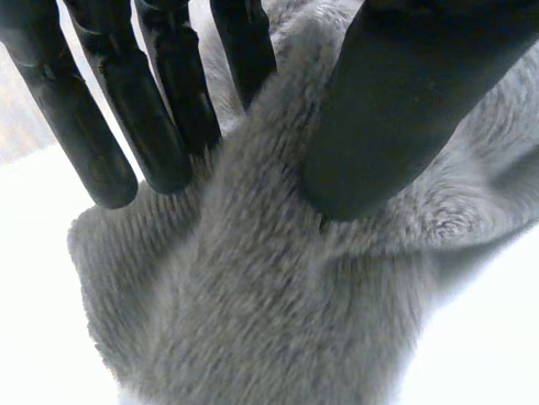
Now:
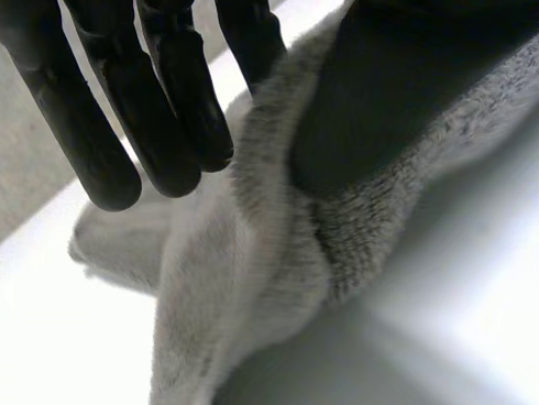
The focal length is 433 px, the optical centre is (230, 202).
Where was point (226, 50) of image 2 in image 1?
hidden
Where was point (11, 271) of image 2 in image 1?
out of view
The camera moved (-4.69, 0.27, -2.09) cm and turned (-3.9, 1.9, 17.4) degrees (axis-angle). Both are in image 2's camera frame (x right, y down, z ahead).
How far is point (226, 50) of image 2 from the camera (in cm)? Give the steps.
Same point in image 1: hidden, so can't triangulate
Depth: about 75.1 cm
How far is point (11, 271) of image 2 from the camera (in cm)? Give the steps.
Same point in image 1: out of view, so can't triangulate
Depth: about 55.2 cm
